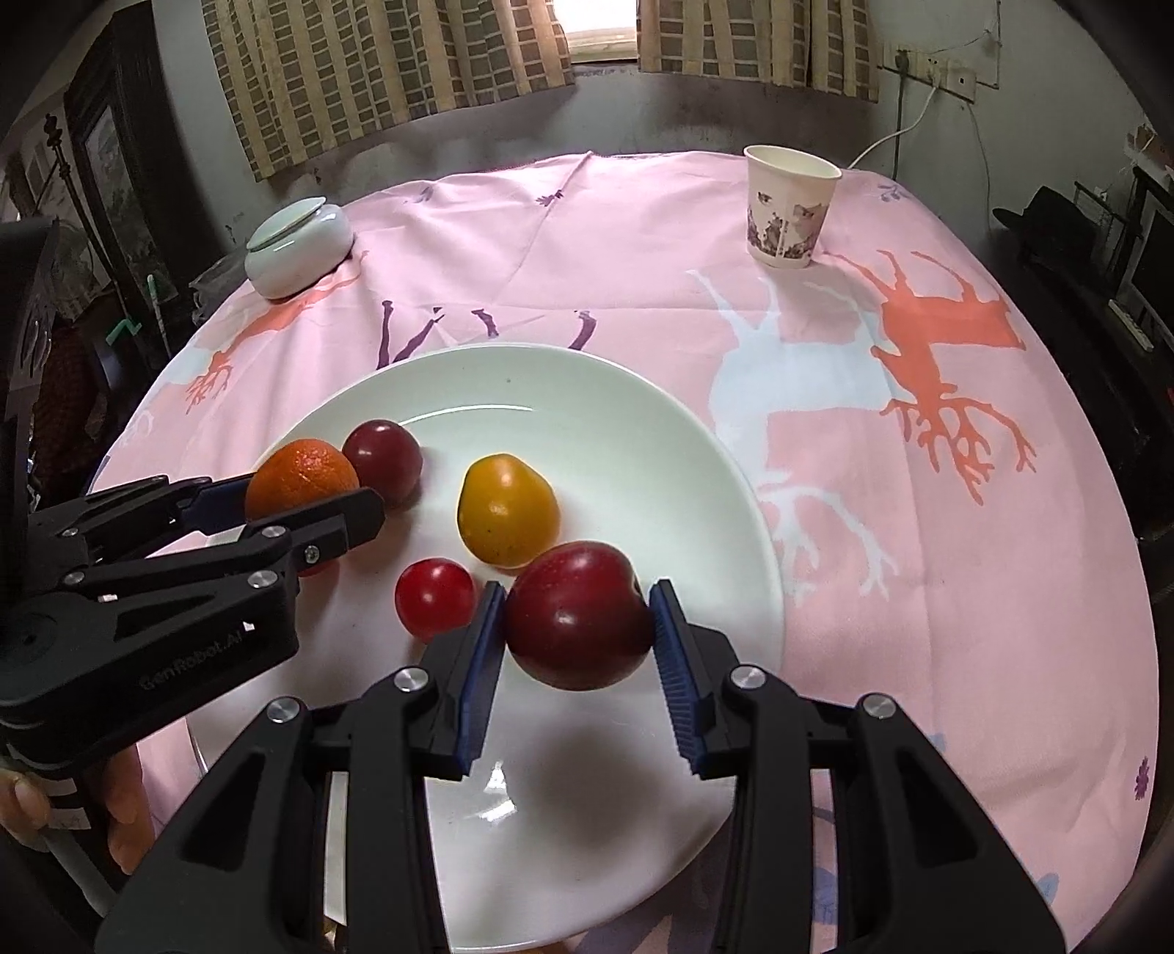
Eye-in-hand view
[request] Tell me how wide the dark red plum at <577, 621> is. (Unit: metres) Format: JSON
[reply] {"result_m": 0.037}
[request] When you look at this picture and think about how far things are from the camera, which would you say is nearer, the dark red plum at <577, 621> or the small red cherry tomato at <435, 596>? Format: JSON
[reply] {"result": "dark red plum"}
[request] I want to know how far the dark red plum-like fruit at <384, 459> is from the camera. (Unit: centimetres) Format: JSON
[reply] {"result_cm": 18.1}
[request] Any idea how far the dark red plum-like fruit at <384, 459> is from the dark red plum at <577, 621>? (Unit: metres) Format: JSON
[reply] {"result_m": 0.122}
